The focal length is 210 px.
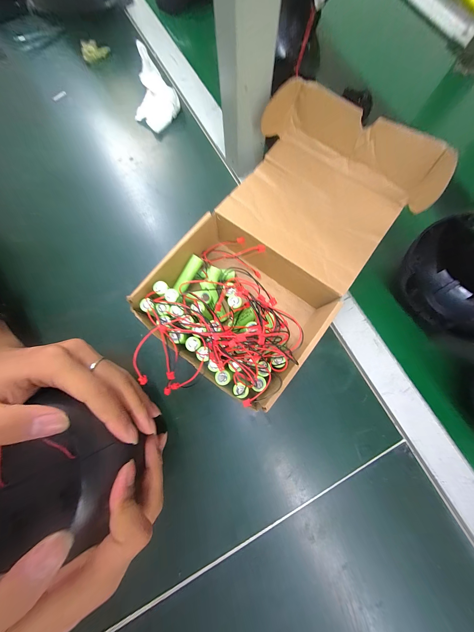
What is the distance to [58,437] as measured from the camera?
0.17 meters

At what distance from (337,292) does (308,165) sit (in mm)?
152

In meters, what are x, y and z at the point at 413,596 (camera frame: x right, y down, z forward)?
(0.170, 0.271, 0.204)

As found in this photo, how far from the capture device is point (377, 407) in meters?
0.24

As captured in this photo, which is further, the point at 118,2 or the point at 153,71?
the point at 118,2

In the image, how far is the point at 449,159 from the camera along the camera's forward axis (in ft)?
0.62

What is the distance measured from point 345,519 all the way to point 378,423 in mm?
103

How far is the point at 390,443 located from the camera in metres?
0.23

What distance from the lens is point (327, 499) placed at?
0.724 ft

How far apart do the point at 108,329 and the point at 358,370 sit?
303mm

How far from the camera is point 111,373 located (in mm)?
184

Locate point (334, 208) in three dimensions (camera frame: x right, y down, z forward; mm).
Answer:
(108, -120, 236)

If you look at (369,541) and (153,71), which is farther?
(153,71)

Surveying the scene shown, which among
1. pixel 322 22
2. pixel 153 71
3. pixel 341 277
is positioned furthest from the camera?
pixel 322 22

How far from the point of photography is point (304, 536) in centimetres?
21.5

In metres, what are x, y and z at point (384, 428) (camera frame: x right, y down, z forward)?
(0.162, 0.124, 0.232)

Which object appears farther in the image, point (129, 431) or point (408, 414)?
point (408, 414)

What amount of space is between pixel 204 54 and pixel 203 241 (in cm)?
48.9

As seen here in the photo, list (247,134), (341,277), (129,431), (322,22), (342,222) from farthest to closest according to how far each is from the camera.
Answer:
(322,22)
(247,134)
(342,222)
(341,277)
(129,431)

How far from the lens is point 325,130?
0.744ft

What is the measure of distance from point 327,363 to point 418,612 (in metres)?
0.24

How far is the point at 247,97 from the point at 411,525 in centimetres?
46.5

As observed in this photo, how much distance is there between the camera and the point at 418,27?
363mm
